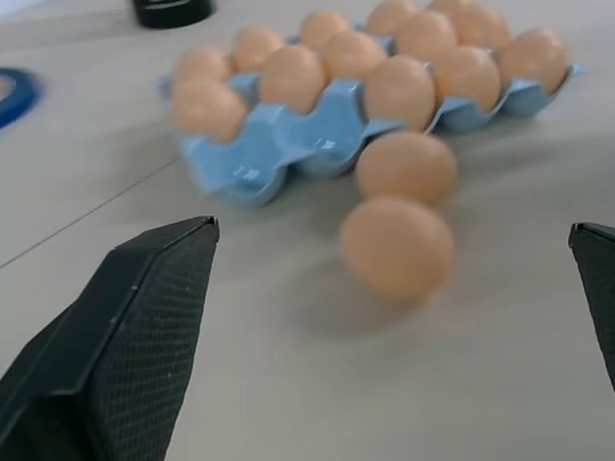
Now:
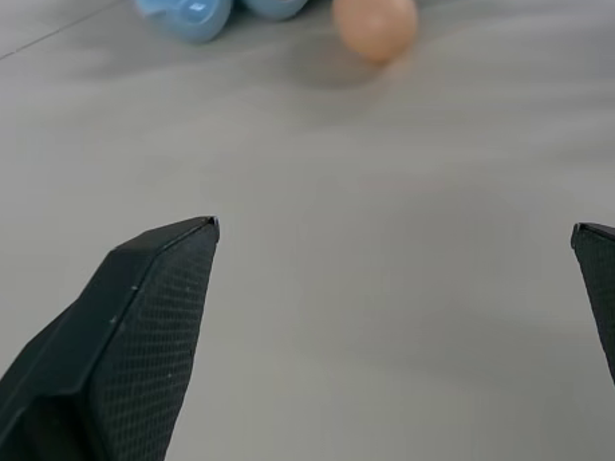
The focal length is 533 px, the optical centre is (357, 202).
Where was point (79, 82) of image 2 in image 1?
hidden
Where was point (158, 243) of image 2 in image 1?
on the gripper
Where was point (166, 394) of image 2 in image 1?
on the gripper
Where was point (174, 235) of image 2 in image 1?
on the gripper
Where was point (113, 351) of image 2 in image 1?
on the gripper
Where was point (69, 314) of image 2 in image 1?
on the gripper
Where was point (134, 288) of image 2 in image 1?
on the gripper
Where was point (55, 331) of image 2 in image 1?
on the gripper
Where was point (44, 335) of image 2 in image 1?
on the gripper
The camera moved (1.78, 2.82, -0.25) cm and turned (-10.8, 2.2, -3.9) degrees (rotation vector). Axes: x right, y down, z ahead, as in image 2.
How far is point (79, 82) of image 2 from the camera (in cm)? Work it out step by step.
Match in image 1: hidden, so can't triangulate
Estimated depth ≈ 24.9 cm
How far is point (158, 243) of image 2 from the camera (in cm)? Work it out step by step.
Match in image 1: it moves with the camera, so can't triangulate
Estimated depth ≈ 7.9 cm
